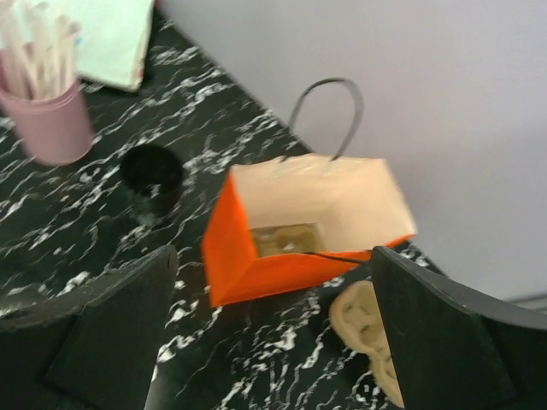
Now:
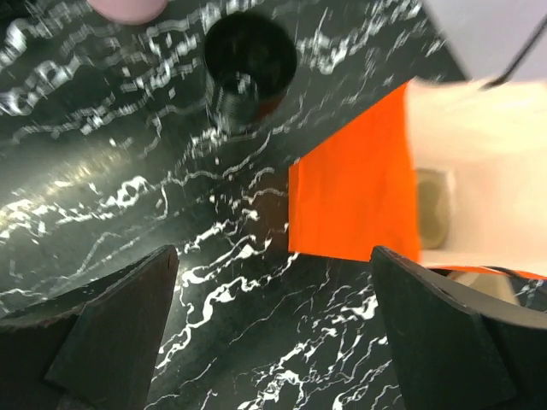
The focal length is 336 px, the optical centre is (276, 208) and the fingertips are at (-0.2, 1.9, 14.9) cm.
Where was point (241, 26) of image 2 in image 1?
[144, 153]
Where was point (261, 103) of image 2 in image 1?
[164, 198]
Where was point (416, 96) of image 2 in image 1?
[244, 174]
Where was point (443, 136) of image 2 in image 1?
[288, 196]
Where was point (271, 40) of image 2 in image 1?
[166, 159]
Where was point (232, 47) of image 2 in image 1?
[141, 168]
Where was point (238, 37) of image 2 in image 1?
[143, 160]
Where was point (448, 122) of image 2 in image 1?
[282, 186]
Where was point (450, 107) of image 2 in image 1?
[274, 176]
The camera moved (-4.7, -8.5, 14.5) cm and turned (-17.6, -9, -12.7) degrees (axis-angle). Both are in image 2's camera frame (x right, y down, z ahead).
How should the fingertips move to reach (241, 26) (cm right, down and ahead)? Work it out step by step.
Same point in image 1: (144, 153)
Lens distortion: small, but the point shifts too little to triangulate reliably
Estimated depth ≈ 31.4 cm
Right of the camera ≈ -3.3 cm
Down from the camera ≈ -17.2 cm
Offset = (right, down, depth) - fingertips = (-3.3, -17.2, 31.4) - (-0.2, 1.9, 14.9) = (-3.1, -19.1, 16.5) cm
Would closing now pinch that exact spot? no
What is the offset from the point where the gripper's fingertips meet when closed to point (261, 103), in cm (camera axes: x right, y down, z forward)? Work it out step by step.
Same point in image 1: (164, 198)
Lens distortion: small
With the camera's turn undone = (164, 198) rotated by (17.6, 9, 12.7) degrees = (231, 74)
Disparity in x = 231 - 261 = -30 px
Pixels from centre = 231 - 276 = -45 px
Depth = (focal length × move right - pixels from centre × move ahead) / disparity = (336 × (-4.7) - (-45) × 14.5) / (-30) = (-1579.2 - (-652.5)) / (-30) = -926.7 / (-30) = 30.9 cm
Right of the camera = (x - centre x) × depth / focal length = (261 - 276) × 30.9 / 336 = -1.4 cm
Down from the camera = (y - centre y) × depth / focal length = (103 - 208) × 30.9 / 336 = -9.7 cm
Offset = (right, down, depth) - fingertips = (-1.4, -9.7, 30.9) - (-0.2, 1.9, 14.9) = (-1.2, -11.6, 16.0) cm
Would closing now pinch that exact spot? no
